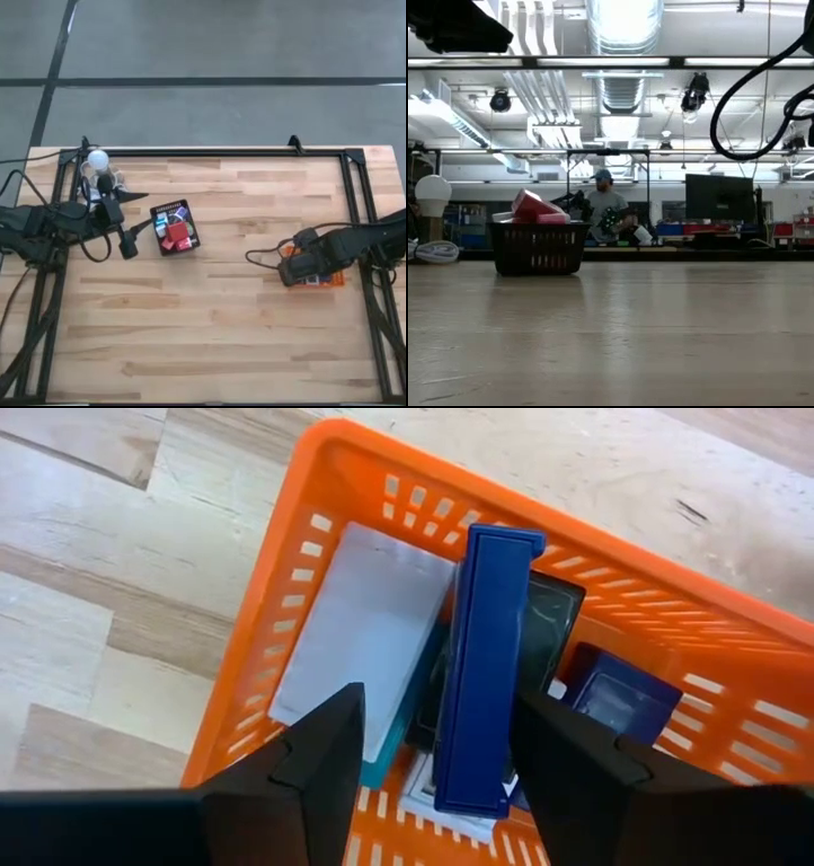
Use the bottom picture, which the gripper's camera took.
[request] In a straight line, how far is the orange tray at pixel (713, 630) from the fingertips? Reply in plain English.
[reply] Straight-line range from the fingertips to the orange tray at pixel (713, 630): 8.4 centimetres.
